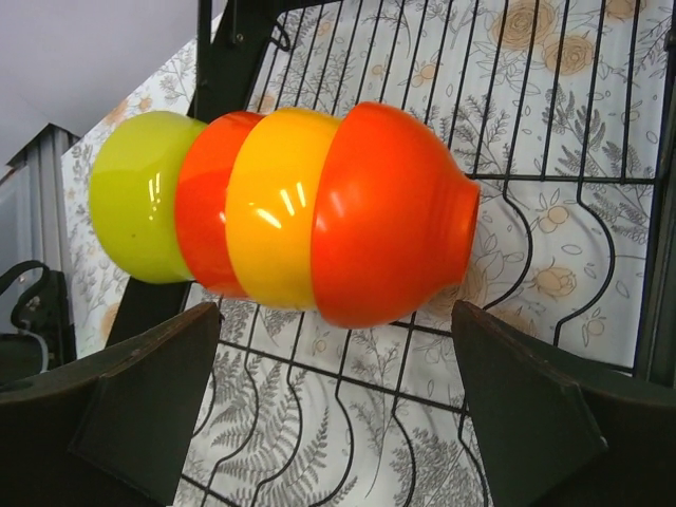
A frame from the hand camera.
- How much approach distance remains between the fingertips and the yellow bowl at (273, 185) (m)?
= 0.059
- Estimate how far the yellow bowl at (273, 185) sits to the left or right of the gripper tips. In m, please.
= 0.027 to the left
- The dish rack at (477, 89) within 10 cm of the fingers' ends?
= nope
